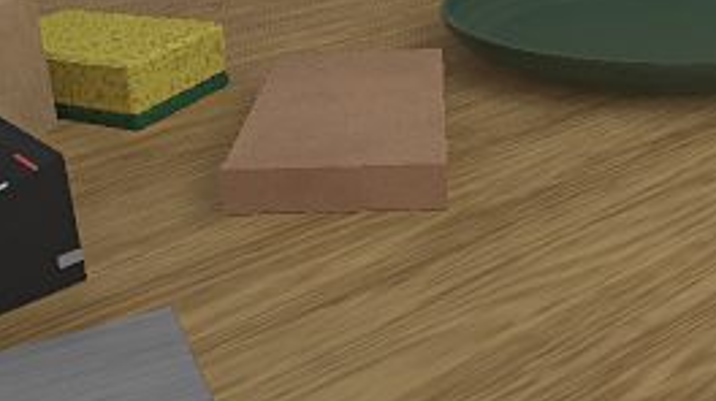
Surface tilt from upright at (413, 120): 90 degrees
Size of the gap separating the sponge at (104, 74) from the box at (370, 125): 2.8cm
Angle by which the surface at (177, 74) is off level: 89 degrees
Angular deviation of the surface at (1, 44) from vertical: 0 degrees
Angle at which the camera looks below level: 26 degrees
